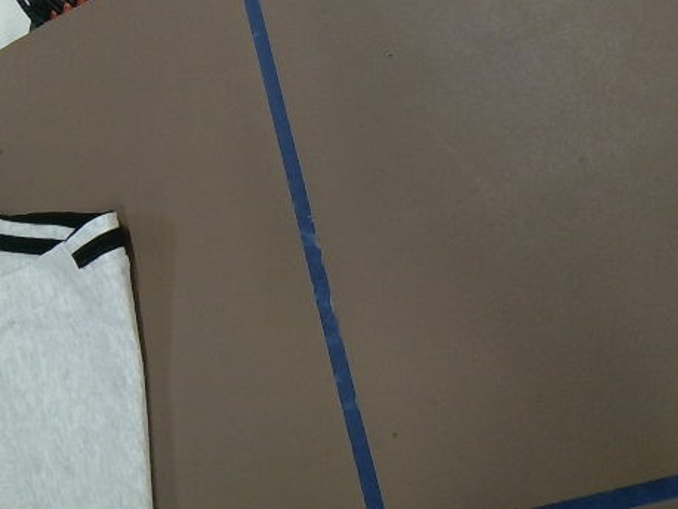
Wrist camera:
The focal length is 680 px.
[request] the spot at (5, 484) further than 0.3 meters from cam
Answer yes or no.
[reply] Yes
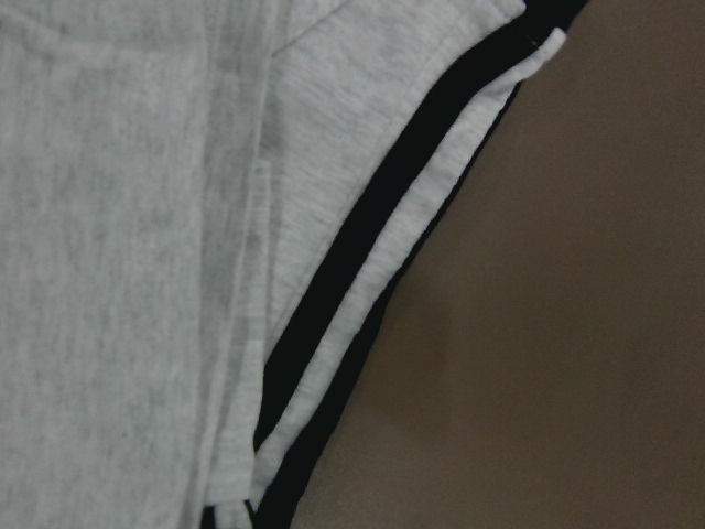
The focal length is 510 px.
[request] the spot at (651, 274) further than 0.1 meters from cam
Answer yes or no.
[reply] Yes
